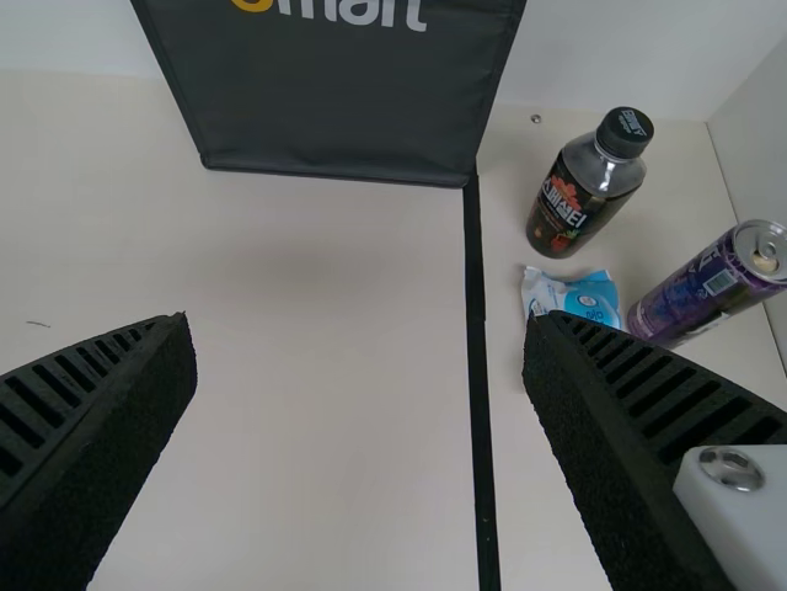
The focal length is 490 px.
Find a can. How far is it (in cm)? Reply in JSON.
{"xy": [708, 292], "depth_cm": 38.1}
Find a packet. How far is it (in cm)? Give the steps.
Position in the image: (576, 296)
Edges: (521, 295), (618, 300)
Apparent span = sqrt((618 - 521)^2 + (300 - 295)^2) = 97 px
True span ≈ 8.7 cm
Depth = focal length * true span / apparent span = 490 * 8.7 / 97 = 43.9 cm
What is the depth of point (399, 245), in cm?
49.9
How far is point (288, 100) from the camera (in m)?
0.436
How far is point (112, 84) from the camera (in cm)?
55.9
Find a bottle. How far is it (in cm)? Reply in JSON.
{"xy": [583, 198], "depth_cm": 41.5}
